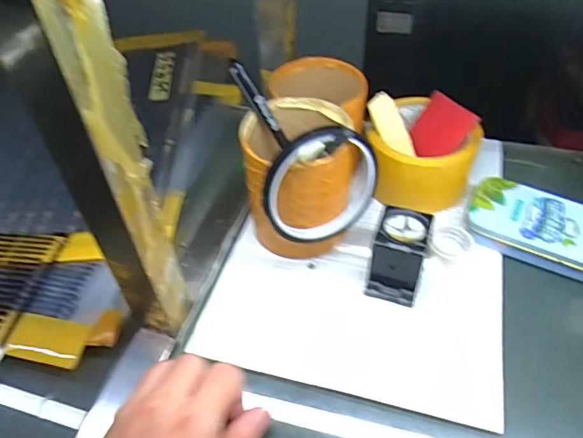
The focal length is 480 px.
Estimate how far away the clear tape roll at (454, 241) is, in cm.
38.3
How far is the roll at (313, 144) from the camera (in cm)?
33.6
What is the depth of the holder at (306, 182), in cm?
37.8
